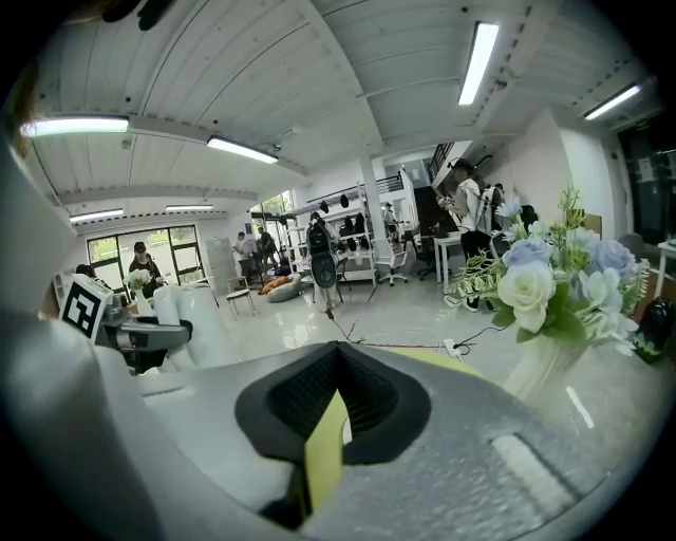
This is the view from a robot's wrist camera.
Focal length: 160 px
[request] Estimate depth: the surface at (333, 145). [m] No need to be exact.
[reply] 2.70 m
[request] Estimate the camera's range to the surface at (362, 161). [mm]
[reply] 2972 mm
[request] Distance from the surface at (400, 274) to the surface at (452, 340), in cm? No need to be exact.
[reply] 202 cm
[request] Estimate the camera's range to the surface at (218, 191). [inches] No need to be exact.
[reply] 130 in
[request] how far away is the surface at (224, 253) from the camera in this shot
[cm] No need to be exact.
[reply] 455 cm
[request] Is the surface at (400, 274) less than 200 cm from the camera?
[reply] no
